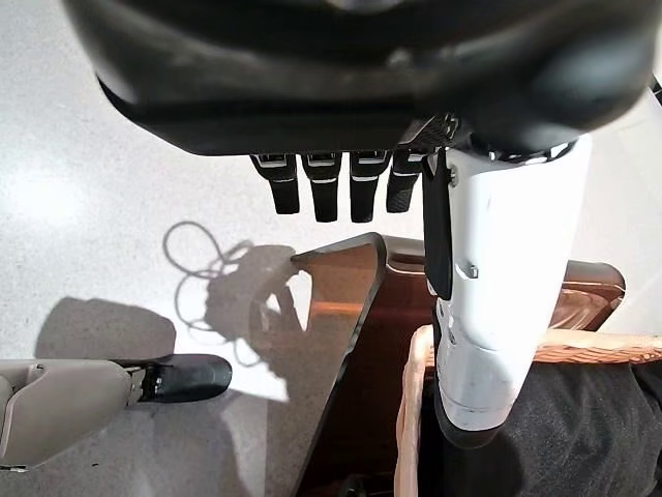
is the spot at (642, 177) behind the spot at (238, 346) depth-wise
Yes.
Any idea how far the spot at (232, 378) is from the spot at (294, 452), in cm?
About 14.7 centimeters.
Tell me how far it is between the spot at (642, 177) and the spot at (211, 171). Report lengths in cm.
About 130.6 centimeters.
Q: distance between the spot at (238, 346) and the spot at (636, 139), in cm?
About 140.4 centimeters.
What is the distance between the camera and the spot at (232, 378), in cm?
About 50.1 centimeters.
